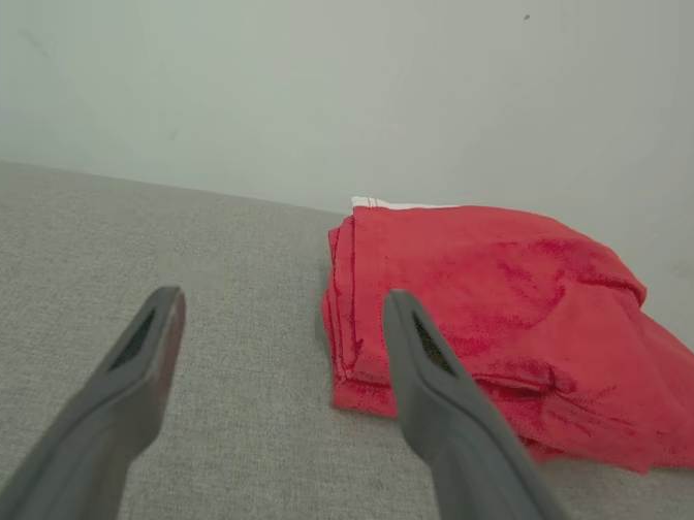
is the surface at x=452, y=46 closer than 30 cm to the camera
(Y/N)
N
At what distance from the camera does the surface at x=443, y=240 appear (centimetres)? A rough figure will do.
Approximately 28 cm
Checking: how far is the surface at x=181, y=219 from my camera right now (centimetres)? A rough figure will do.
Approximately 37 cm
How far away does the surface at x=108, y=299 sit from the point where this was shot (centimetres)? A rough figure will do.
Approximately 27 cm
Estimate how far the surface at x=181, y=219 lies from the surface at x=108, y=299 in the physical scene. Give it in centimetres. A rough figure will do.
Approximately 12 cm
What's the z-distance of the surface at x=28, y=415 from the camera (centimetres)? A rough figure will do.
Approximately 20 cm
